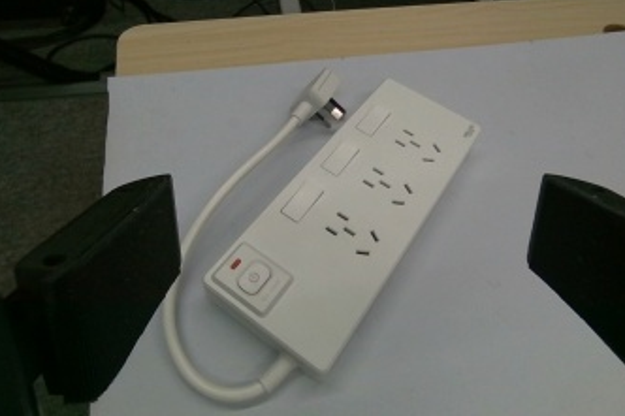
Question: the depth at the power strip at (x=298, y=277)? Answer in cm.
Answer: 23.4 centimetres

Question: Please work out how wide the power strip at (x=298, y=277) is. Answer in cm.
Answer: 8.2 centimetres

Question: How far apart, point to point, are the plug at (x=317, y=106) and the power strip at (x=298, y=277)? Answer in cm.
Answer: 13.2 centimetres

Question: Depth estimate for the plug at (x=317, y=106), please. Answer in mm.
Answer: 303 millimetres

